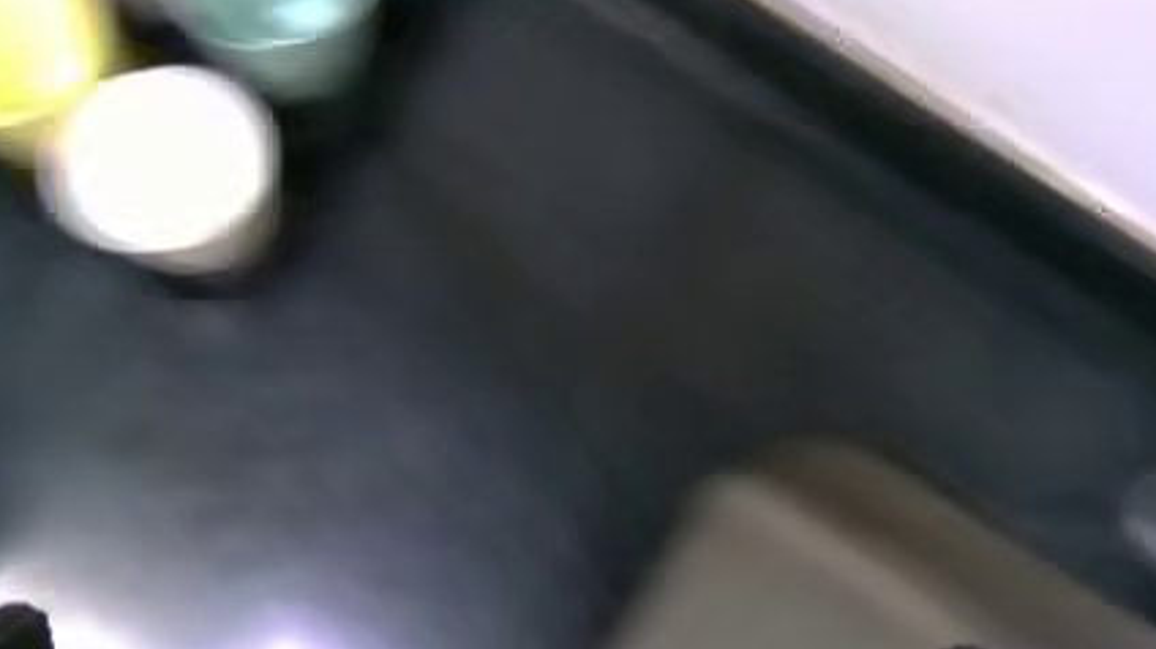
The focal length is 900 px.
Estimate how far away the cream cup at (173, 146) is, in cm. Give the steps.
Actual span ≈ 8.2 cm
Endpoints: (129, 261), (204, 68)
Span in the image = √((204 - 129)² + (261 - 68)²) = 207 px
Distance from the camera = focal length · actual span / span in the image = 900 · 8.2 / 207 = 35.7 cm
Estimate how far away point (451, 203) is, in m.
0.446
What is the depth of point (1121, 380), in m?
0.460
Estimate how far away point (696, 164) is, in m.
0.456
